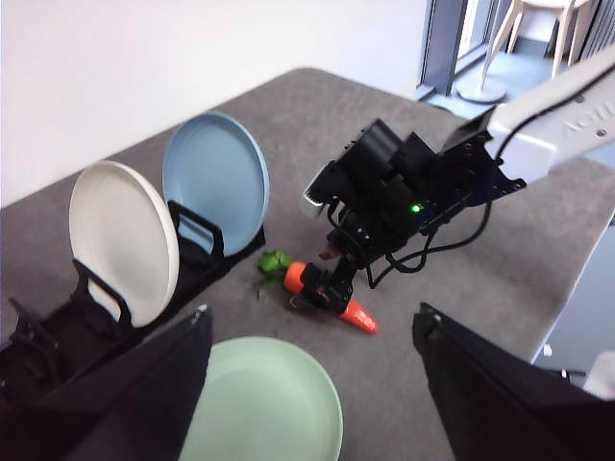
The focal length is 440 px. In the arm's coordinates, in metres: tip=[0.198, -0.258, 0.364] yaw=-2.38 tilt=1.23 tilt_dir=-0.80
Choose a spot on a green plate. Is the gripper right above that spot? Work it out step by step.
Green plate: at (267, 407)
Spot straight below the gripper: below the image
Error right in the image ≈ -0.057 m
Error up in the image ≈ 0.156 m
Image right, in the arm's axes = (cos(yaw), sin(yaw)) = (cos(-2.38), sin(-2.38)) = (-0.724, -0.690)
Image up, in the arm's axes = (-sin(yaw), cos(yaw)) = (0.690, -0.724)
Move = error right × image right + error up × image up = -0.057 × (-0.724, -0.690) + 0.156 × (0.690, -0.724) = (0.149, -0.074) m
Goal = tip + move = (0.198, -0.258) + (0.149, -0.074) = (0.347, -0.332) m
Distance to move = √(0.149² + (-0.074)²) = 0.166 m
Lined up (within 0.02 m)? 0.166 ≥ 0.02, so no
